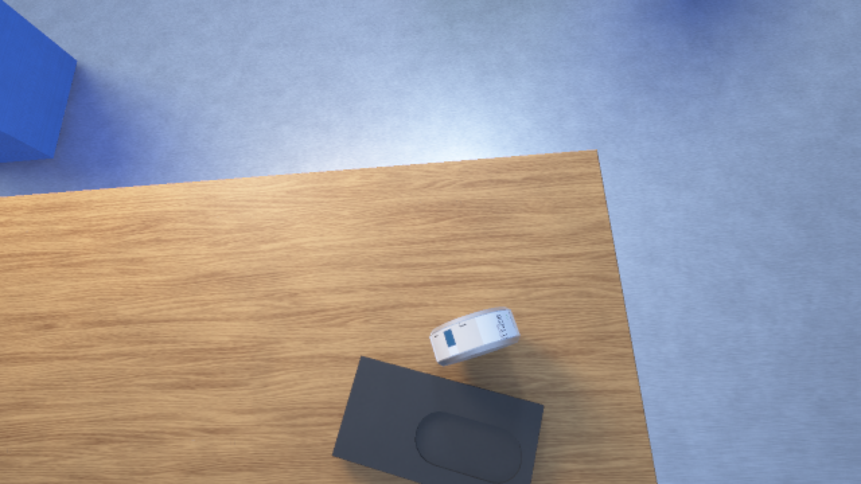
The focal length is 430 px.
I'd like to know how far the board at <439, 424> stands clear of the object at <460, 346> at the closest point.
Roughly 14 mm.
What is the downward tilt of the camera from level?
Roughly 72°.
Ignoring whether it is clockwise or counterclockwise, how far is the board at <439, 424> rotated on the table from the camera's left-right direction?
Roughly 14°.
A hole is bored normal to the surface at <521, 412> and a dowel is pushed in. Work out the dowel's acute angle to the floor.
Roughly 90°.
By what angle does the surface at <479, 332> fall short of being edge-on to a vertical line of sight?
Roughly 85°.
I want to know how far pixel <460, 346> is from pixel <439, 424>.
Roughly 102 mm.
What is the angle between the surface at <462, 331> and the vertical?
Roughly 75°.
